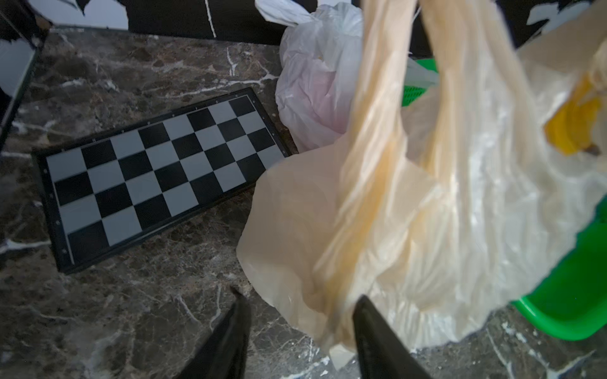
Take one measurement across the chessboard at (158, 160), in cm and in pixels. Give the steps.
Actual size ~ 14.4 cm
Endpoints: (146, 120), (177, 223)
Apparent size = sqrt((177 - 146)**2 + (223 - 120)**2) = 108 px
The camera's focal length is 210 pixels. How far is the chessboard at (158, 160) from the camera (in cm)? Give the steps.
Distance = focal length * actual size / apparent size = 210 * 14.4 / 108 = 28.0 cm
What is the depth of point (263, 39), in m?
0.467
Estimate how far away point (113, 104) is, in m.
0.322
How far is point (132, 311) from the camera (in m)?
0.231
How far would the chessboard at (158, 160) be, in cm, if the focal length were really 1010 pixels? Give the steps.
Distance = focal length * actual size / apparent size = 1010 * 14.4 / 108 = 134.7 cm
